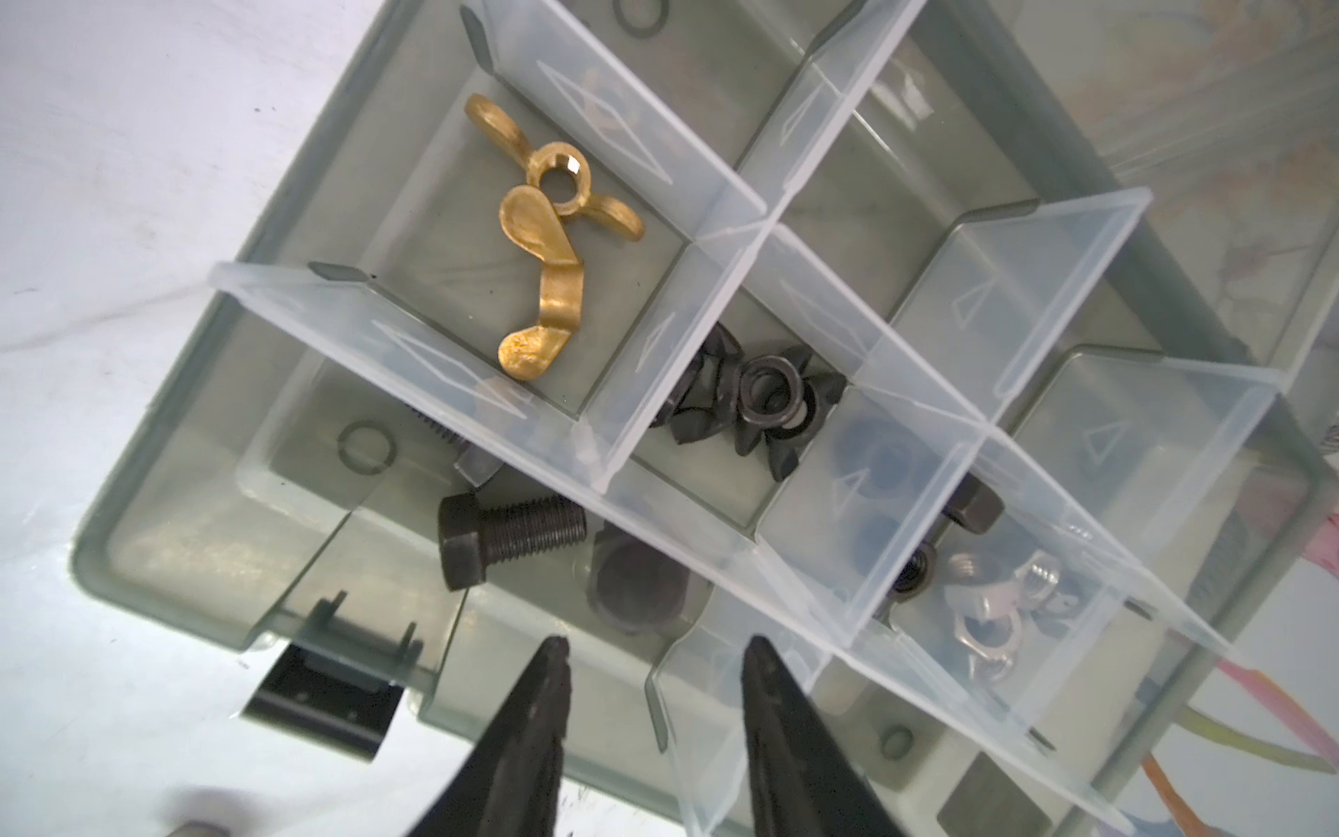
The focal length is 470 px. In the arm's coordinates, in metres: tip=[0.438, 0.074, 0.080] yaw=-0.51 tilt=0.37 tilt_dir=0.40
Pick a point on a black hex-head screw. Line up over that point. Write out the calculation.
Black hex-head screw: pixel (481, 538)
Where the gripper would land: (613, 528)
Offset right in the picture ≈ -0.039 m
Offset up in the picture ≈ 0.009 m (measured in the arm's xy plane; from this camera angle, the point appears below the landing spot)
Picture right, in the arm's axes = (cos(yaw), sin(yaw)) = (cos(-0.51), sin(-0.51)) = (0.873, -0.488)
Picture up, in the arm's axes = (-sin(yaw), cos(yaw)) = (0.488, 0.873)
Move = offset right × picture right + offset up × picture up = -0.039 × (0.873, -0.488) + 0.009 × (0.488, 0.873) = (-0.030, 0.027) m
Target = tip + move = (0.438, 0.074) + (-0.030, 0.027) = (0.408, 0.101) m
Distance to move = √((-0.030)² + 0.027²) = 0.040 m
Lined up already (within 0.02 m)? 0.040 ≥ 0.02, so no
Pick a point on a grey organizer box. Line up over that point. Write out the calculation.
Grey organizer box: pixel (276, 553)
Where the gripper would land: (613, 528)
Offset right in the picture ≈ -0.086 m
Offset up in the picture ≈ 0.011 m (measured in the arm's xy plane; from this camera angle, the point appears below the landing spot)
Picture right, in the arm's axes = (cos(yaw), sin(yaw)) = (cos(-0.51), sin(-0.51)) = (0.873, -0.488)
Picture up, in the arm's axes = (-sin(yaw), cos(yaw)) = (0.488, 0.873)
Move = offset right × picture right + offset up × picture up = -0.086 × (0.873, -0.488) + 0.011 × (0.488, 0.873) = (-0.070, 0.052) m
Target = tip + move = (0.438, 0.074) + (-0.070, 0.052) = (0.368, 0.126) m
Distance to move = √((-0.070)² + 0.052²) = 0.087 m
Lined up already (within 0.02 m)? 0.087 ≥ 0.02, so no
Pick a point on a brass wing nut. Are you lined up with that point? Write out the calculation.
Brass wing nut: pixel (532, 219)
Where the gripper would land: (613, 528)
Offset right in the picture ≈ -0.023 m
Offset up in the picture ≈ 0.088 m
Picture right, in the arm's axes = (cos(yaw), sin(yaw)) = (cos(-0.51), sin(-0.51)) = (0.873, -0.488)
Picture up, in the arm's axes = (-sin(yaw), cos(yaw)) = (0.488, 0.873)
Move = offset right × picture right + offset up × picture up = -0.023 × (0.873, -0.488) + 0.088 × (0.488, 0.873) = (0.023, 0.088) m
Target = tip + move = (0.438, 0.074) + (0.023, 0.088) = (0.461, 0.162) m
Distance to move = √(0.023² + 0.088²) = 0.091 m
Lined up (within 0.02 m)? 0.091 ≥ 0.02, so no
